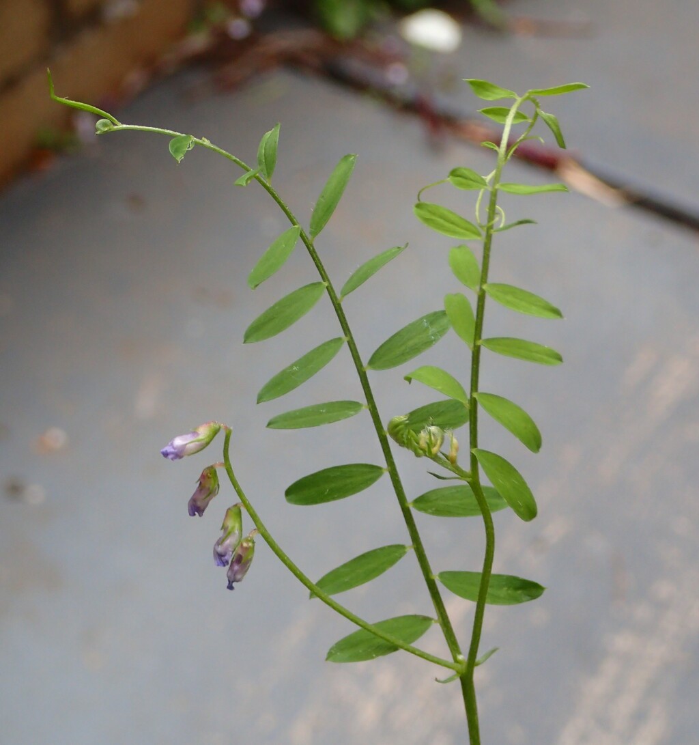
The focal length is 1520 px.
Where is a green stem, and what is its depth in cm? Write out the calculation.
Location: (365, 389)
Edge pixels: (205, 139), (462, 668)
Size in the image = √((462 - 205)² + (668 - 139)²) = 588 px
Physical size ≈ 9.7 cm
Distance from the camera = focal length × physical size / size in the image = 1520 × 9.7 / 588 = 25.1 cm
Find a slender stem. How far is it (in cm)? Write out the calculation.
Location: (308, 581)
Edge pixels: (223, 463), (460, 670)
Size in the image = √((460 - 223)² + (670 - 463)²) = 315 px
Physical size ≈ 5.0 cm
Distance from the camera = focal length × physical size / size in the image = 1520 × 5.0 / 315 = 24.1 cm
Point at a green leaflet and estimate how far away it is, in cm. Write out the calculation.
Location: (495, 587)
Edge pixels: (439, 580), (542, 593)
Size in the image = √((542 - 439)² + (593 - 580)²) = 104 px
Physical size ≈ 1.8 cm
Distance from the camera = focal length × physical size / size in the image = 1520 × 1.8 / 104 = 26.3 cm
